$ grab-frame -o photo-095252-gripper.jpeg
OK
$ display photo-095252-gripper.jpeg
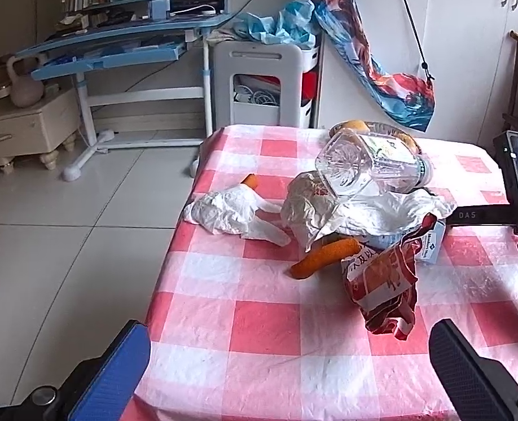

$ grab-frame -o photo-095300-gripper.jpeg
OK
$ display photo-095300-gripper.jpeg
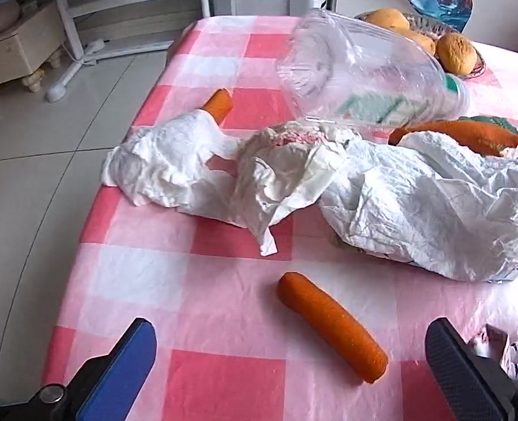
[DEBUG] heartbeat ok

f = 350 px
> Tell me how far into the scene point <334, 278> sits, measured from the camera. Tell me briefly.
The camera is 18.1cm from point <334, 278>.
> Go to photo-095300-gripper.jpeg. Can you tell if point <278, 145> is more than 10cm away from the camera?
Yep.
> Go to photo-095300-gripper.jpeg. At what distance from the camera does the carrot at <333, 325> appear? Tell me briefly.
Roughly 14.9cm from the viewpoint.
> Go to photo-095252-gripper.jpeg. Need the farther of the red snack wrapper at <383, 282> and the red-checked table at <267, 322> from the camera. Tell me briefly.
The red-checked table.
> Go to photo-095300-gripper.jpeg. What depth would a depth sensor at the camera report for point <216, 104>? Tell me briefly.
Roughly 25.1cm.
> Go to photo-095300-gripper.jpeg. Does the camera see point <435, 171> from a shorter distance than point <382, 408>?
Nope.
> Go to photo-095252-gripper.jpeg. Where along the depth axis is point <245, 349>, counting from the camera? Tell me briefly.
Roughly 25.9cm from the viewpoint.
